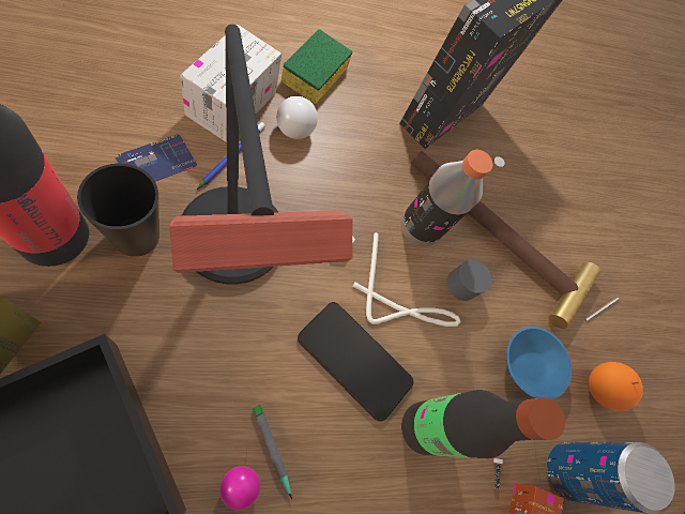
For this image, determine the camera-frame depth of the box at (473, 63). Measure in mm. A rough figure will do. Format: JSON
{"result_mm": 557}
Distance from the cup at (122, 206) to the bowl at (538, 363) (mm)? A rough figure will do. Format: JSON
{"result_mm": 558}
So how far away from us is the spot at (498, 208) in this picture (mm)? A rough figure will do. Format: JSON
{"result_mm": 699}
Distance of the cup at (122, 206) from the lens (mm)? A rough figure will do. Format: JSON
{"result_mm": 532}
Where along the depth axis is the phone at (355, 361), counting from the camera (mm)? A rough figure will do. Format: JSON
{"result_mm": 553}
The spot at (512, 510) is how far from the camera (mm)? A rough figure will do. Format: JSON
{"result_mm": 535}
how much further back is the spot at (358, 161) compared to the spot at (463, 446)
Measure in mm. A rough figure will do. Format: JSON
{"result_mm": 256}
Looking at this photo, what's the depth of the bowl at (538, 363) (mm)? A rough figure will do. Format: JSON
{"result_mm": 614}
